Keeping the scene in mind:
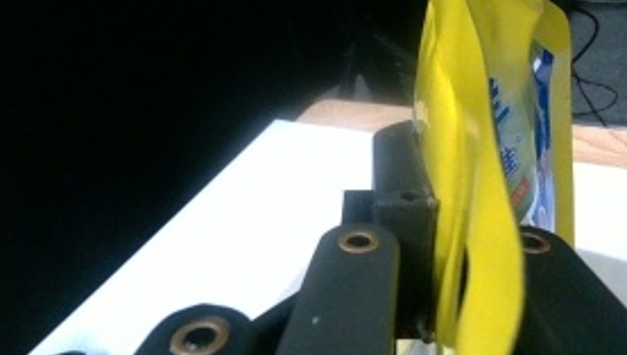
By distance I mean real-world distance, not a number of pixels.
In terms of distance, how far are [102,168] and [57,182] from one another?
8.4cm

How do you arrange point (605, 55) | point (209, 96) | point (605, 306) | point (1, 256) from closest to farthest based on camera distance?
point (605, 306)
point (1, 256)
point (209, 96)
point (605, 55)

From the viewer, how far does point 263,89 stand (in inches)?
49.55

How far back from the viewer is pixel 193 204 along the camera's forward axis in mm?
561

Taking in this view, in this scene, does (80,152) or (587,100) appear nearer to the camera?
(80,152)

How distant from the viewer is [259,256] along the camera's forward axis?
1.469 ft

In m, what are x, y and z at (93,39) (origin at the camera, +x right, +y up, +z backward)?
(-0.431, 0.275, -1.004)

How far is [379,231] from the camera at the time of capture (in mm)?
77

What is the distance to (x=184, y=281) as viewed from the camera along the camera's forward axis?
46.6 cm

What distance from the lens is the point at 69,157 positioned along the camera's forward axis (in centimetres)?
102.0

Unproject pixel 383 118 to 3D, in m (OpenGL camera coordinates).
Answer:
(0.080, 0.067, -0.548)

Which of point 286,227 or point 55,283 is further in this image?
point 55,283

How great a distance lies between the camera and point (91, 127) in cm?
103.6

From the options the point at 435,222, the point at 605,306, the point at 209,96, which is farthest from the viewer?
the point at 209,96

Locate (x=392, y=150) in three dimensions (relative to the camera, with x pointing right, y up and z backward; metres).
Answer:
(0.016, 0.006, -0.100)

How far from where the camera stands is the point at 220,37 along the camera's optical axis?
116.2cm

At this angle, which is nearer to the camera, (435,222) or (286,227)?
(435,222)

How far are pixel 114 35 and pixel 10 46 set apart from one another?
17.9cm

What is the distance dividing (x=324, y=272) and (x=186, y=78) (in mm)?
1124

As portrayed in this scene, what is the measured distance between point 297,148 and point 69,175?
0.658 meters

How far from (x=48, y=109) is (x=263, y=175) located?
2.102ft

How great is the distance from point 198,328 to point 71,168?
1070mm

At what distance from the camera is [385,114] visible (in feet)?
1.822
